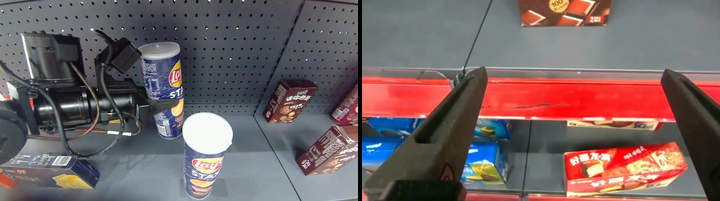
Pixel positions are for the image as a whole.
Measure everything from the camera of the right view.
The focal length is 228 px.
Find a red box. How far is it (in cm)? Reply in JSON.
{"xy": [623, 165], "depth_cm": 46.7}
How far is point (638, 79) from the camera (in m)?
0.255
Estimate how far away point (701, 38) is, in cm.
30.0
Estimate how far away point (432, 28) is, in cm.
31.7
